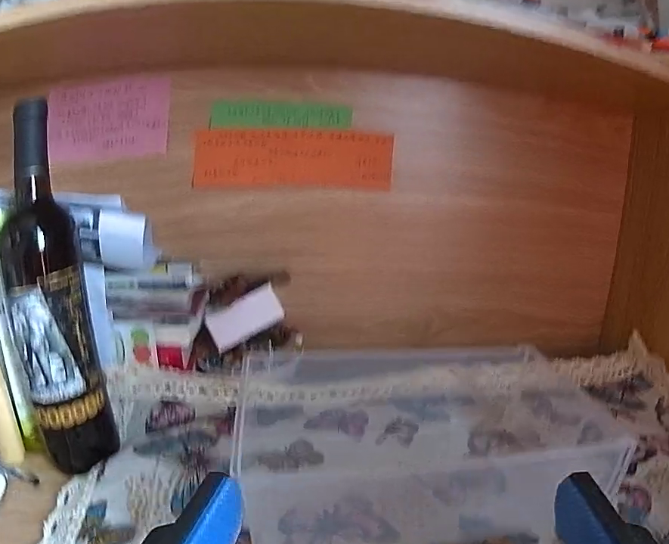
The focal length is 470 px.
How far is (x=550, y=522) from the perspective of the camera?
252mm

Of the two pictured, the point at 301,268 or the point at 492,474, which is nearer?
the point at 492,474

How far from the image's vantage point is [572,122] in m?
0.494

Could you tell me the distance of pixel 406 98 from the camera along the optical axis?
47.1 centimetres

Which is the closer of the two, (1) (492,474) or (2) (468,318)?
(1) (492,474)

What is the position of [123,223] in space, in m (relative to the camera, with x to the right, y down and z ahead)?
(-0.170, -0.044, 0.348)

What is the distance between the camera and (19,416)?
12.74 inches

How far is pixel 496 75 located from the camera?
1.391 feet

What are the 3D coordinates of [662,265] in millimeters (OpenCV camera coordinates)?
(382, -23, 451)

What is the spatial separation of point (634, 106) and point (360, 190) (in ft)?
1.117

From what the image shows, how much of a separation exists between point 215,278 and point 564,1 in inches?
21.65

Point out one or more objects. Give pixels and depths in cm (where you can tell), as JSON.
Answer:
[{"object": "clear plastic box", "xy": [428, 464]}, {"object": "dark wine bottle", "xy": [51, 313], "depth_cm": 28.4}, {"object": "butterfly cloth", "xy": [156, 419], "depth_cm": 37.2}, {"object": "crowded shelf", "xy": [285, 10], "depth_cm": 27.3}]

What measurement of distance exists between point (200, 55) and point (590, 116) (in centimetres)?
44.5

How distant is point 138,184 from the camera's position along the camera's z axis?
0.457 metres

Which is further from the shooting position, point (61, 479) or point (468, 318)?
point (468, 318)

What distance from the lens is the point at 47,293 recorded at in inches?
11.06

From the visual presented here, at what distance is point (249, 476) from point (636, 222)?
53.9 cm

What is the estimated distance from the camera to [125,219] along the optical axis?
0.349 metres
